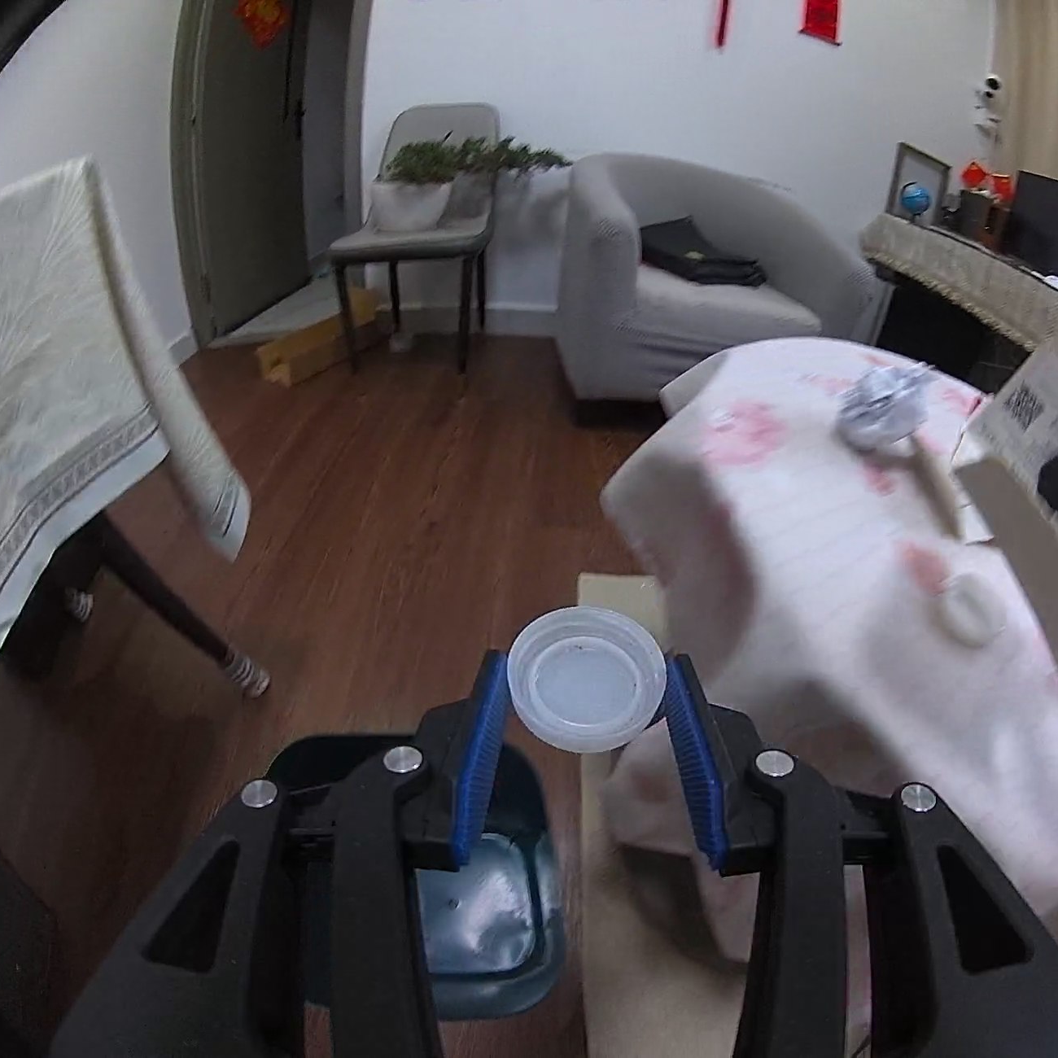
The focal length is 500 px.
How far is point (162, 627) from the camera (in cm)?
65.8
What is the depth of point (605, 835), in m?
0.542
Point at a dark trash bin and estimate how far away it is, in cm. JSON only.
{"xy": [499, 911], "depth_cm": 45.1}
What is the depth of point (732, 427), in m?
0.240
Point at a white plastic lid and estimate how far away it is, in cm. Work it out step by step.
Position in the image: (588, 679)
Edges: (586, 605), (586, 754)
Apparent span = 754 - 605 = 149 px
Real span ~ 3.9 cm
Depth = focal length * real span / apparent span = 500 * 3.9 / 149 = 13.1 cm
